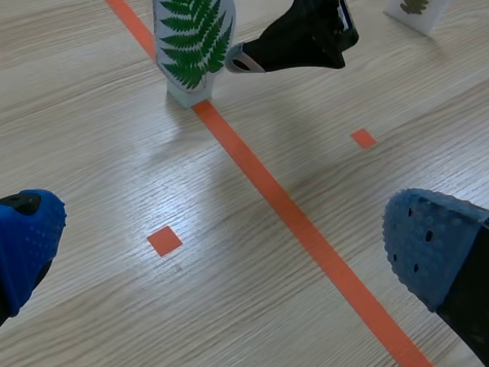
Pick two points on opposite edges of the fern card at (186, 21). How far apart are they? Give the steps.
True size: about 5.9 cm
Opposite edges: (154, 23), (235, 18)
Apparent size = sqrt((235 - 154)^2 + (23 - 18)^2) = 81 px
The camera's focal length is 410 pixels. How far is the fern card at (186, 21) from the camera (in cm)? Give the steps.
Distance from the camera = focal length * true size / apparent size = 410 * 5.9 / 81 = 29.9 cm
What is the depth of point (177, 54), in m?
0.310
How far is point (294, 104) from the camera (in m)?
0.376
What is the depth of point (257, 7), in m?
0.449
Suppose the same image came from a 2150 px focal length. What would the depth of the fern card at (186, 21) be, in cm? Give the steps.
Distance from the camera = focal length * true size / apparent size = 2150 * 5.9 / 81 = 156.6 cm
